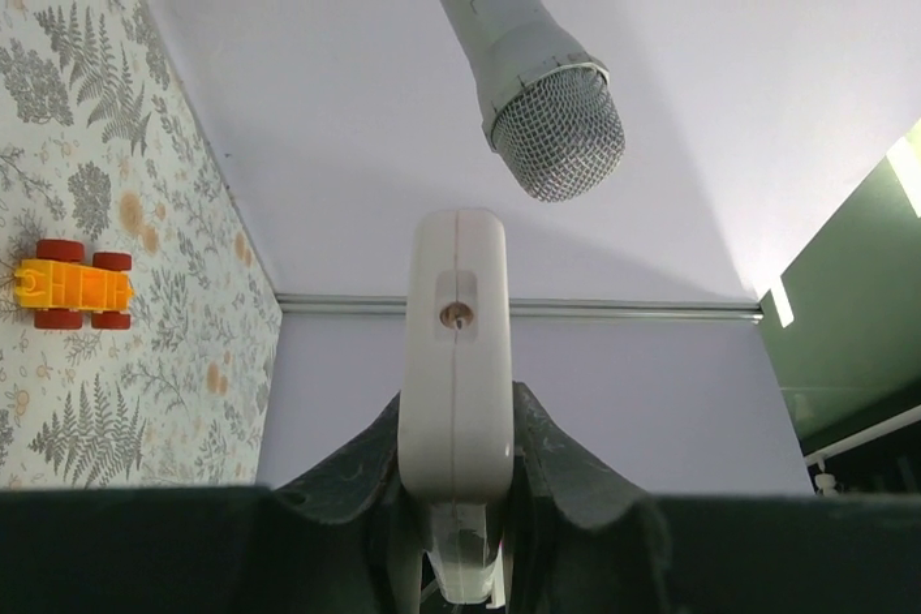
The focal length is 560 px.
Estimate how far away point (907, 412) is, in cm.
205.4
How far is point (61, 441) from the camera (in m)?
0.42
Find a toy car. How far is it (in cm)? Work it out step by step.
Pixel: (63, 287)
Opposite edges: (74, 241), (74, 329)
Size in pixels = 329 - 241 = 88 px
Physical size: about 6.1 cm
Depth = focal length * physical size / size in pixels = 560 * 6.1 / 88 = 38.8 cm
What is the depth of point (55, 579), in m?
0.03
